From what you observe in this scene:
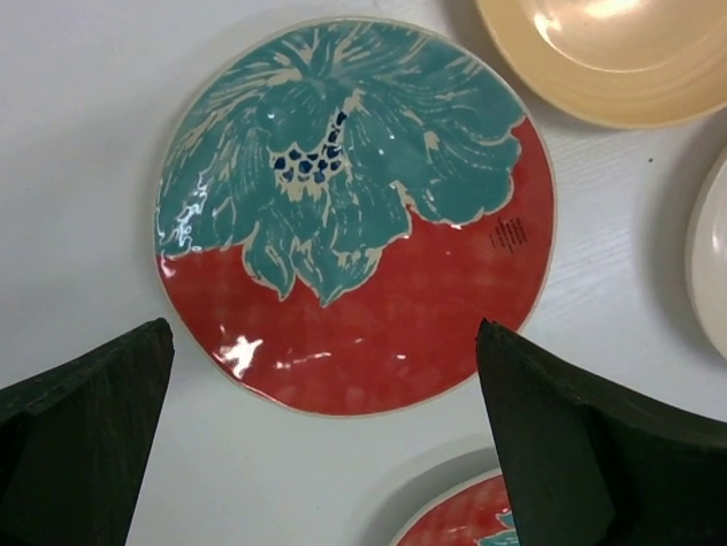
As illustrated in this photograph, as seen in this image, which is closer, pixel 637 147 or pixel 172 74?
pixel 172 74

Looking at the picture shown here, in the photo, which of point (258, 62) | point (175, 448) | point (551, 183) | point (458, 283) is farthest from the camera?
point (175, 448)

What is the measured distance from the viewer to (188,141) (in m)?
0.257

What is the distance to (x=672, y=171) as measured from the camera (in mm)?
312

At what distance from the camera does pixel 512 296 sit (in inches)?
11.85

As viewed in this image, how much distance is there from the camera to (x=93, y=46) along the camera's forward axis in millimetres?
257

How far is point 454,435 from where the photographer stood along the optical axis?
0.348 metres

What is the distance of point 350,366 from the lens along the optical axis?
0.306 m

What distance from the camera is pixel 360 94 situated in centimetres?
26.8

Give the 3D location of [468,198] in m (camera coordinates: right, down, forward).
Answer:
(0.057, -0.041, 0.291)

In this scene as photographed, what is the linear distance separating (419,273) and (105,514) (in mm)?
219

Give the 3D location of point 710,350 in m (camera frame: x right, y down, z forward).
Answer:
(0.227, 0.051, 0.350)

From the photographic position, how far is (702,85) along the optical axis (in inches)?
11.25

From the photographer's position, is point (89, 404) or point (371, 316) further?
point (371, 316)

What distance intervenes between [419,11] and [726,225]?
22.3 cm

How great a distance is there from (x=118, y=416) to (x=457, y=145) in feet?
0.723

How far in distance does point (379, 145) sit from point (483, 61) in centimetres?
6.6

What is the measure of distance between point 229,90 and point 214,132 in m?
0.022

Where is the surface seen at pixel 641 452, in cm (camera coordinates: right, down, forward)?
(3.6, 2.3, 6.9)

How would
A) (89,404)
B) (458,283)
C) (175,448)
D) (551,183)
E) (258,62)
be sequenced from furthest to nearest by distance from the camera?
(175,448) → (458,283) → (551,183) → (258,62) → (89,404)

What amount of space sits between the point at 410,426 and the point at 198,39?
25.9 cm

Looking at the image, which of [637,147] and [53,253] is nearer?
[53,253]

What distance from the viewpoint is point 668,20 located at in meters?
0.282
